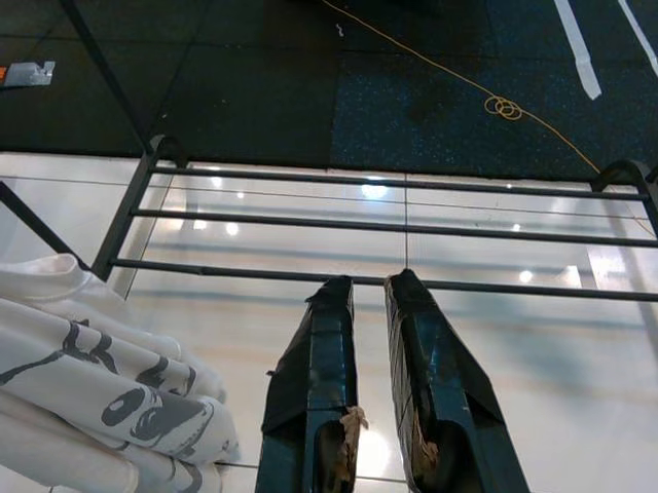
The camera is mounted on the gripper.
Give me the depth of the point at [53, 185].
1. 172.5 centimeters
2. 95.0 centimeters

2

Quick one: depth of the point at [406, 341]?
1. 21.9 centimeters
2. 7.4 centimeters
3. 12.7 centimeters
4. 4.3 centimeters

2

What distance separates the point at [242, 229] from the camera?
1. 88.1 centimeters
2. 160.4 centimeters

1

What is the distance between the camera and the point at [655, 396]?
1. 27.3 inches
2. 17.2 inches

1

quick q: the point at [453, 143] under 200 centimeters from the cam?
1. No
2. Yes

2

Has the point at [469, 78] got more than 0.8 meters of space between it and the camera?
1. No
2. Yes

2

